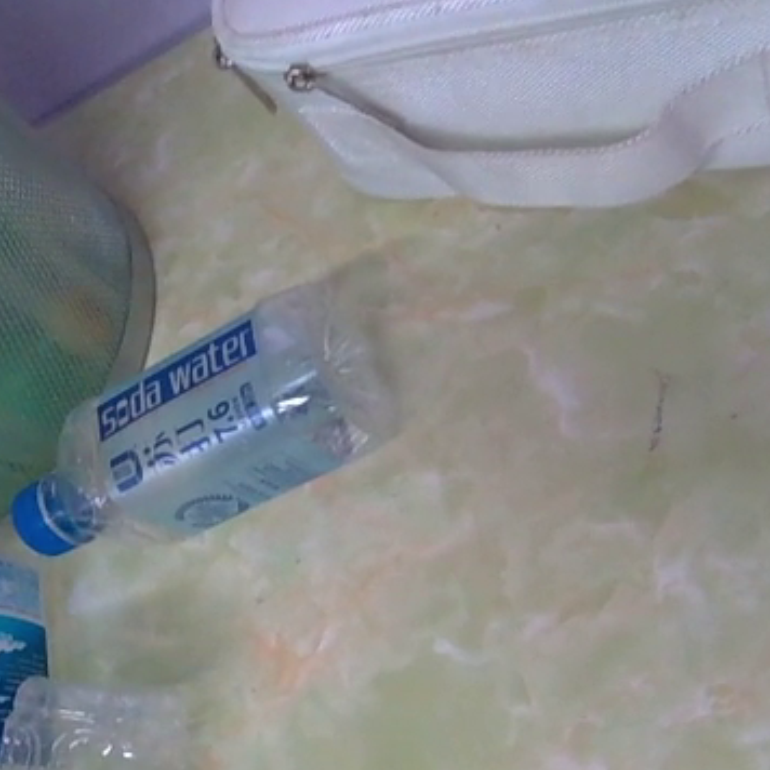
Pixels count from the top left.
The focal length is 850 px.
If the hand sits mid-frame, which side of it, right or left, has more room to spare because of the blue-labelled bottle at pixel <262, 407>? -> right
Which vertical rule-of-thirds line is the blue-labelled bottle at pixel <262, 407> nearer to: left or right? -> left
